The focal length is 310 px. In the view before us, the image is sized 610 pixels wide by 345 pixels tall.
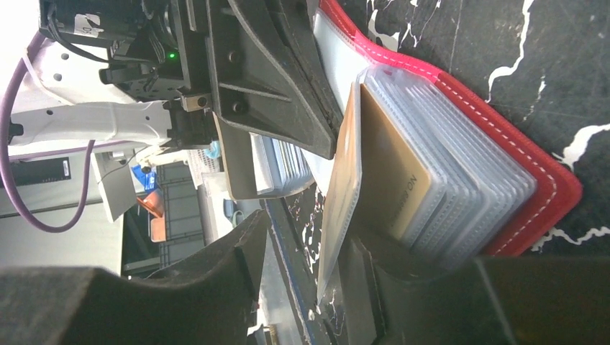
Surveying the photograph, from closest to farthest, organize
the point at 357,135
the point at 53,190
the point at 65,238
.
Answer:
the point at 357,135
the point at 65,238
the point at 53,190

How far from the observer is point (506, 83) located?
90 mm

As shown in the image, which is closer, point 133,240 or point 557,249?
point 557,249

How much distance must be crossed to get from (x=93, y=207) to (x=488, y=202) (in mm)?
3660

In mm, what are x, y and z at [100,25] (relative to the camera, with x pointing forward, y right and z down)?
(200, -133, -98)

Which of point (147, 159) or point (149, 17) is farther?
point (147, 159)

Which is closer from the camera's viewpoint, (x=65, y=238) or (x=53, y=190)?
(x=65, y=238)

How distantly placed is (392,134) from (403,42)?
0.180 ft

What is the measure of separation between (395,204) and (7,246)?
155.63 inches

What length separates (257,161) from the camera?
10.70 inches

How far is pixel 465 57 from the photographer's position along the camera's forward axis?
0.102 metres

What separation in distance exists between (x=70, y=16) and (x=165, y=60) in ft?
0.251

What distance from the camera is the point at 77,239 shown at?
2891 millimetres

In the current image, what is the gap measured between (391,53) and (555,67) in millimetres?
58

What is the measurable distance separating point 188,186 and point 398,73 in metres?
3.055

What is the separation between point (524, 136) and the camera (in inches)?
3.37

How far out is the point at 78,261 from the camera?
2.794 meters

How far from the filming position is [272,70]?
0.157 m

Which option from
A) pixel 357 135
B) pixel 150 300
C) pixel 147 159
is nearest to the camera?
pixel 150 300

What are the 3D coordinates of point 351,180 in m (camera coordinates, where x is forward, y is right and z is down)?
(0.100, 0.015, 0.001)

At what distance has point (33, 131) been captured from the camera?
0.377 m

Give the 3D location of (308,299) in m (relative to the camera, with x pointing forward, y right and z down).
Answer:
(0.361, 0.004, 0.143)

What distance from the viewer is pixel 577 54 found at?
72 mm
